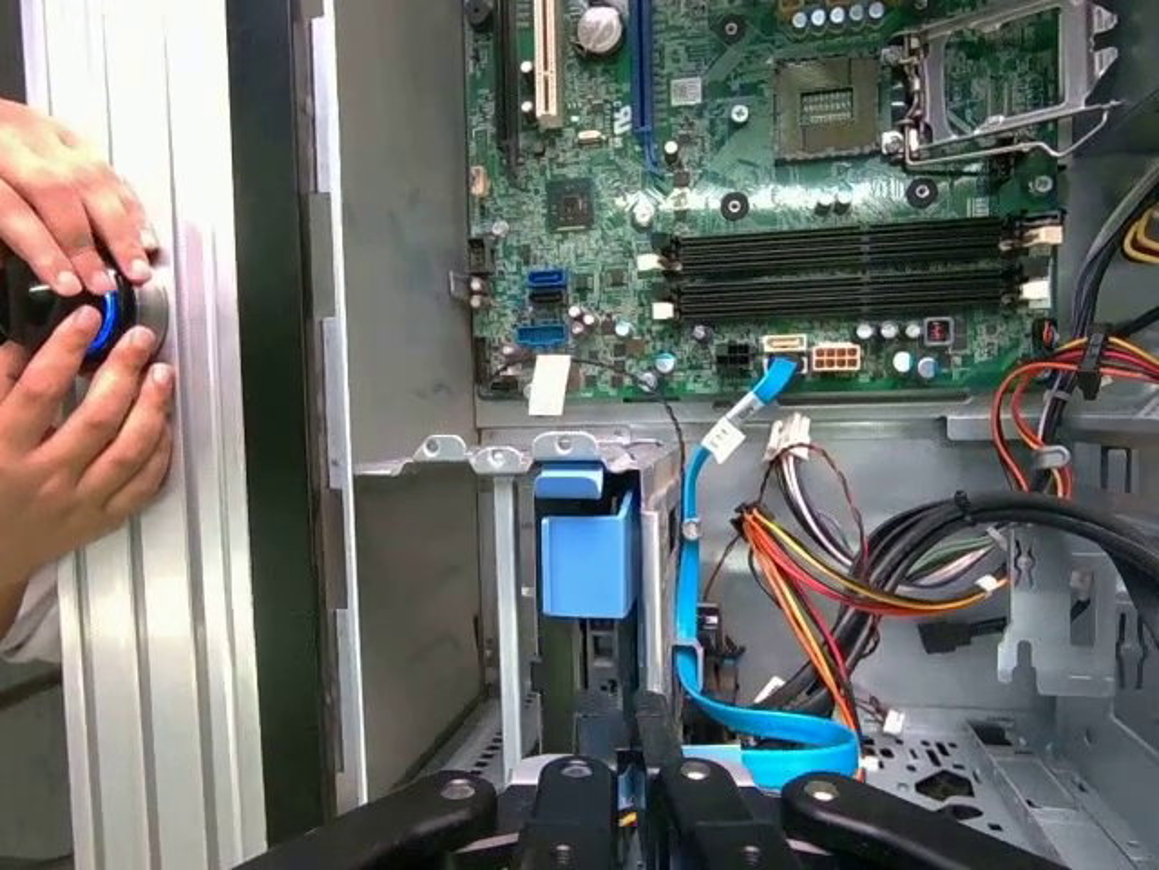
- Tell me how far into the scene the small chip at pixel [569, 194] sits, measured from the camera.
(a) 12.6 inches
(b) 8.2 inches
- a
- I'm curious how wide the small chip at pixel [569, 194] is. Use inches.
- 0.8 inches.
